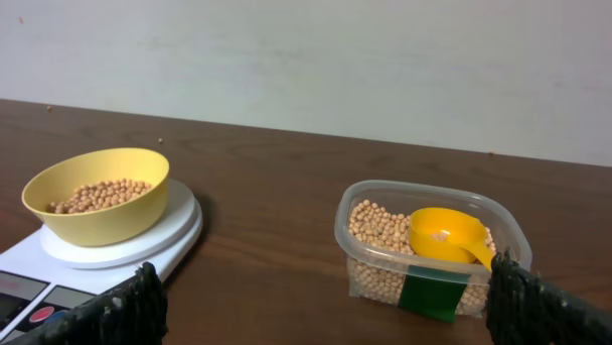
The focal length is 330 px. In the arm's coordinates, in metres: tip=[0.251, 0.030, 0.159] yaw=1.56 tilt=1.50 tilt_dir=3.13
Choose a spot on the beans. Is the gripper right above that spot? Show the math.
Beans: at (377, 227)
Spot straight below the gripper: below the picture
Offset right in the picture ≈ 0.061 m
Offset up in the picture ≈ 0.195 m
Picture right, in the arm's axes = (cos(yaw), sin(yaw)) = (cos(1.56), sin(1.56)) = (0.011, 1.000)
Picture up, in the arm's axes = (-sin(yaw), cos(yaw)) = (-1.000, 0.011)
Move = offset right × picture right + offset up × picture up = 0.061 × (0.011, 1.000) + 0.195 × (-1.000, 0.011) = (-0.194, 0.063) m
New position = tip + move = (0.251, 0.030) + (-0.194, 0.063) = (0.057, 0.093) m
Length of the move = √((-0.194)² + 0.063²) = 0.204 m
Lined up (within 0.02 m)? 0.204 ≥ 0.02, so no
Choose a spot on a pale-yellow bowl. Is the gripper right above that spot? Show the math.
Pale-yellow bowl: at (106, 219)
Spot straight below the gripper: below the picture
Offset right in the picture ≈ -0.174 m
Offset up in the picture ≈ 0.152 m
Picture right, in the arm's axes = (cos(yaw), sin(yaw)) = (cos(1.56), sin(1.56)) = (0.011, 1.000)
Picture up, in the arm's axes = (-sin(yaw), cos(yaw)) = (-1.000, 0.011)
Move = offset right × picture right + offset up × picture up = -0.174 × (0.011, 1.000) + 0.152 × (-1.000, 0.011) = (-0.154, -0.172) m
New position = tip + move = (0.251, 0.030) + (-0.154, -0.172) = (0.097, -0.142) m
Length of the move = √((-0.154)² + (-0.172)²) = 0.231 m
Lined up (within 0.02 m)? 0.231 ≥ 0.02, so no
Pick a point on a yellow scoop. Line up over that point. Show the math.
Yellow scoop: at (449, 234)
Spot straight below the gripper: below the picture
Offset right in the picture ≈ 0.121 m
Offset up in the picture ≈ 0.171 m
Picture right, in the arm's axes = (cos(yaw), sin(yaw)) = (cos(1.56), sin(1.56)) = (0.011, 1.000)
Picture up, in the arm's axes = (-sin(yaw), cos(yaw)) = (-1.000, 0.011)
Move = offset right × picture right + offset up × picture up = 0.121 × (0.011, 1.000) + 0.171 × (-1.000, 0.011) = (-0.170, 0.123) m
New position = tip + move = (0.251, 0.030) + (-0.170, 0.123) = (0.081, 0.153) m
Length of the move = √((-0.170)² + 0.123²) = 0.210 m
Already lined up (within 0.02 m)? 0.210 ≥ 0.02, so no
